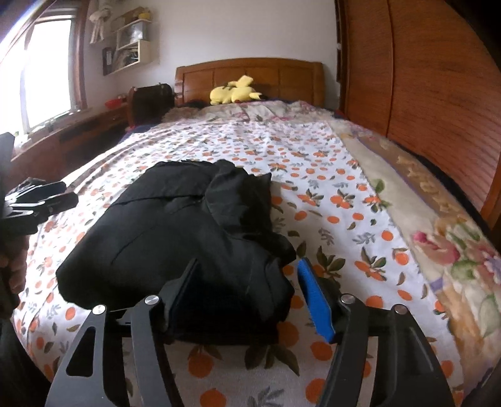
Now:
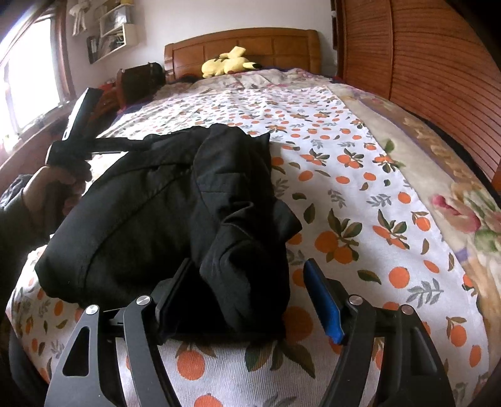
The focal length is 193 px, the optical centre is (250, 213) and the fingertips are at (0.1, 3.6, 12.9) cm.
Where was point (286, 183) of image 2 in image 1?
[284, 222]
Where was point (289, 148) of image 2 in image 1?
[288, 188]
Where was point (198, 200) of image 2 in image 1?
[209, 225]
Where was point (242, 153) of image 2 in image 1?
[246, 191]
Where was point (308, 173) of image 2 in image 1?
[303, 213]
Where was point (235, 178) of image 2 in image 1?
[241, 210]
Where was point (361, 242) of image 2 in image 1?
[343, 274]
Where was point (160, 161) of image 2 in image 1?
[176, 192]
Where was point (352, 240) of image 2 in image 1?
[335, 273]
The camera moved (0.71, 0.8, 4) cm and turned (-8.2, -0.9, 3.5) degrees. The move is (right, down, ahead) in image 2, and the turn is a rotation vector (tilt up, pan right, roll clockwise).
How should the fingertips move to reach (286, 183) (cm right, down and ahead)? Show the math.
Match in image 1: (284, 222)
Lens distortion: small
With the camera's turn undone = (284, 222) rotated by (8.2, 0.9, -3.5) degrees = (287, 192)
Shift in y = 192 - 183 = 9 px, too small to triangulate
Estimated depth ~ 25.6 cm
Right of the camera ~ 5.0 cm
Down from the camera ~ -4.0 cm
From the fingertips = (right, down, depth) - fingertips = (5.0, -4.0, 25.6) - (0.1, 3.6, 12.9) = (4.9, -7.6, 12.7) cm
Between the fingers? no
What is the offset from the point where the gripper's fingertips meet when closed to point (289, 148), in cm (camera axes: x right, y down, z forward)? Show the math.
Match in image 1: (288, 188)
Lens distortion: small
With the camera's turn undone = (288, 188) rotated by (8.2, 0.9, -3.5) degrees = (290, 157)
Shift in y = 157 - 148 = 9 px, too small to triangulate
Estimated depth ~ 32.7 cm
Right of the camera ~ 7.0 cm
Down from the camera ~ -11.6 cm
From the fingertips = (right, down, depth) - fingertips = (7.0, -11.6, 32.7) - (0.1, 3.6, 12.9) = (6.9, -15.2, 19.8) cm
Between the fingers? no
